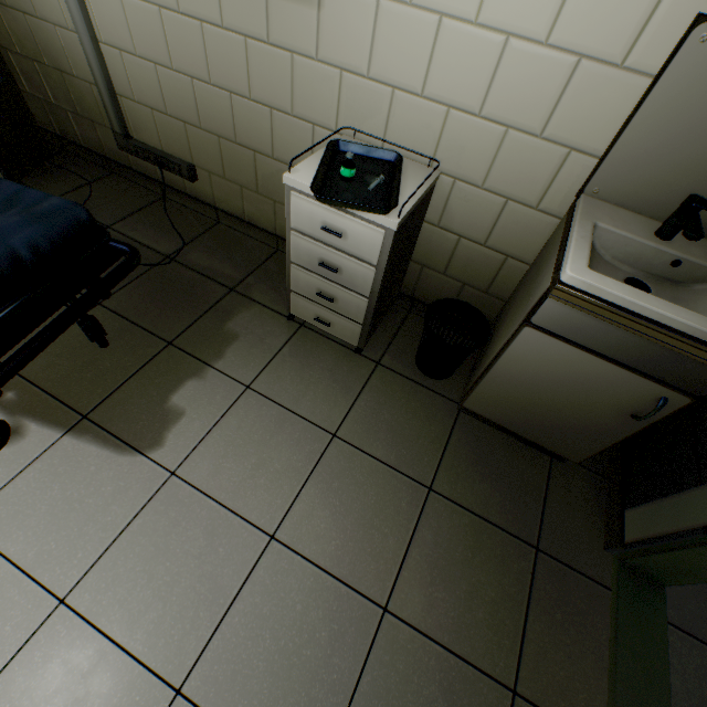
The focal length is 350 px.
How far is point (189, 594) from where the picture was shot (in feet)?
4.14

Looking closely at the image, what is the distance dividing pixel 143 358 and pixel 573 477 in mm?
2230

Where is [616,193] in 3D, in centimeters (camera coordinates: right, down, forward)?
(101, -61, 136)

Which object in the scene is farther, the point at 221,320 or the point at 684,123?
the point at 221,320

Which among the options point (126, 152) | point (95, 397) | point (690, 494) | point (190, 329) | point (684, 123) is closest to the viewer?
point (684, 123)

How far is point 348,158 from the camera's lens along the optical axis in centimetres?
135

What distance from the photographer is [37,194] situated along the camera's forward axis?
1.17 meters

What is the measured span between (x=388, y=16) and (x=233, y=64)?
2.72 ft

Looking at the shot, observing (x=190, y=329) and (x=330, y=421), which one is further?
(x=190, y=329)

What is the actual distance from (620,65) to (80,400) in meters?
2.45

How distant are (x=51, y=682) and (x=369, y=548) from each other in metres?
1.07

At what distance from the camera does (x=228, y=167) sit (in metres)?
2.17

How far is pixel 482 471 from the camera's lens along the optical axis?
1.69 meters

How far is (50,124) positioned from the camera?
2691 millimetres

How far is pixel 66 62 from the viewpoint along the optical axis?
2199mm

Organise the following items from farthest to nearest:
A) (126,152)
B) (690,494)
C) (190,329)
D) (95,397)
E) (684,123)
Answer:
(126,152) → (190,329) → (95,397) → (690,494) → (684,123)

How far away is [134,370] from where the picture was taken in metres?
1.75

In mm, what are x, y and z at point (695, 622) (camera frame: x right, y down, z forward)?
(1386, 1090, 1433)

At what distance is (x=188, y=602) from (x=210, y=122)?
2.33m

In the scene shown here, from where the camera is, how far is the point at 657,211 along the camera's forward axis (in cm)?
134

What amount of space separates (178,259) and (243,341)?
2.64 ft

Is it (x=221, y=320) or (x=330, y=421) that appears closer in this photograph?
(x=330, y=421)

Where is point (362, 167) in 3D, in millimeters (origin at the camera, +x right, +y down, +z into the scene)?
(40, -793, 1506)
